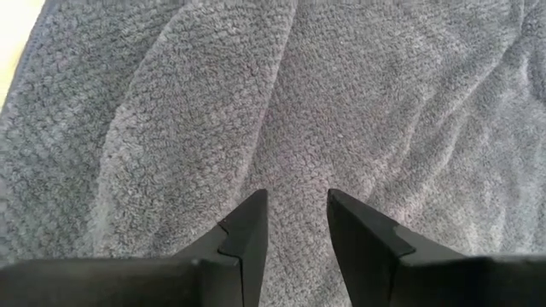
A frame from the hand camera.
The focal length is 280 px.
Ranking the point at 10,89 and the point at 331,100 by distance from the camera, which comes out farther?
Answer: The point at 331,100.
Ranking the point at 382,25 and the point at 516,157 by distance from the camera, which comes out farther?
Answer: The point at 516,157.
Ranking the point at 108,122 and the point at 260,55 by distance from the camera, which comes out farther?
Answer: The point at 260,55.
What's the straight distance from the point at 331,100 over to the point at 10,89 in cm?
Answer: Approximately 24.3cm.
